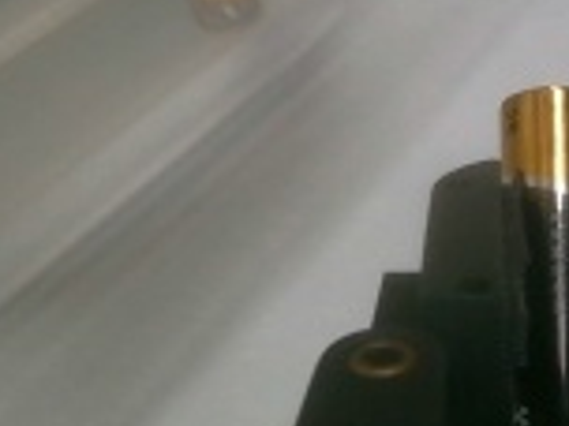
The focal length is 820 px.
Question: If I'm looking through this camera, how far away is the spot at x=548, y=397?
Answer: It's about 3.3 inches away.

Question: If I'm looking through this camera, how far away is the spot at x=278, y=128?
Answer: It's about 7.8 inches away.

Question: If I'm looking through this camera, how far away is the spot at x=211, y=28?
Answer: It's about 7.2 inches away.

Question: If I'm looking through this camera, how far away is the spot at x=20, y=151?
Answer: It's about 6.2 inches away.

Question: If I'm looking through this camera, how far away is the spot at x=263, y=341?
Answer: It's about 7.1 inches away.

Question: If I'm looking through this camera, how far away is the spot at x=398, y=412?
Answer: It's about 2.5 inches away.

